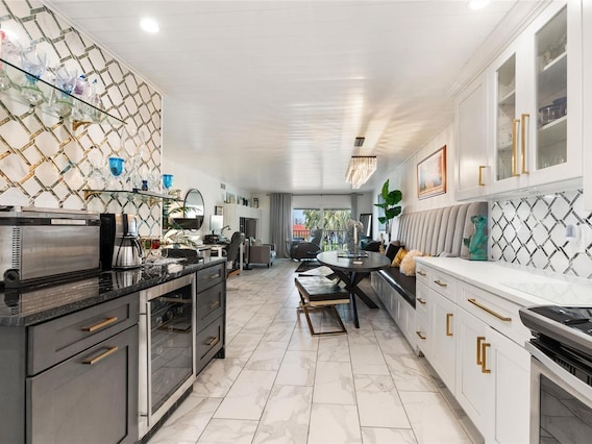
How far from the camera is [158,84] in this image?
2569mm

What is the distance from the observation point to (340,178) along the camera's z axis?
7022 millimetres

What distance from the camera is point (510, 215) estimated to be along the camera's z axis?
85.3 inches

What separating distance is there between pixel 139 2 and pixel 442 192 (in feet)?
11.9

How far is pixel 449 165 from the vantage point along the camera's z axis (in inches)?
136

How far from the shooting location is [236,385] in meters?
2.13

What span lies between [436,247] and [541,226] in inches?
66.4

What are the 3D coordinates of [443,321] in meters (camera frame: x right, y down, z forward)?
(1.03, 0.69, 1.90)

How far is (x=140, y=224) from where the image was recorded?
229cm

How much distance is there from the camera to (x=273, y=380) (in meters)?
2.18

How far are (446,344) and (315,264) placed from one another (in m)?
5.61

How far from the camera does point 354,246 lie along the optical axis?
4.16 meters

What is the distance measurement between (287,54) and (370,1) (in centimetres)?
69

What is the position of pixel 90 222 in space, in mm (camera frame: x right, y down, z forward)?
(-1161, 3, 1654)

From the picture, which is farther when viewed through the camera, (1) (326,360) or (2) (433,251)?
(2) (433,251)

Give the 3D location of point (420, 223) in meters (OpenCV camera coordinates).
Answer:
(1.90, 0.02, 4.17)

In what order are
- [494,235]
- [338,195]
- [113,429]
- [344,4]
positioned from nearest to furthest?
[113,429] → [344,4] → [494,235] → [338,195]

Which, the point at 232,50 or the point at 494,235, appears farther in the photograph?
the point at 494,235

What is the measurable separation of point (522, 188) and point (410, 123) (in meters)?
2.06

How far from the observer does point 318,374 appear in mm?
2251

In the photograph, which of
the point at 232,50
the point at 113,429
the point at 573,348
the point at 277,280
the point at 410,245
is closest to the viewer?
the point at 573,348

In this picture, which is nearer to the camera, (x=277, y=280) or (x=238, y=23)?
(x=238, y=23)

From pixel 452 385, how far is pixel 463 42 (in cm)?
223
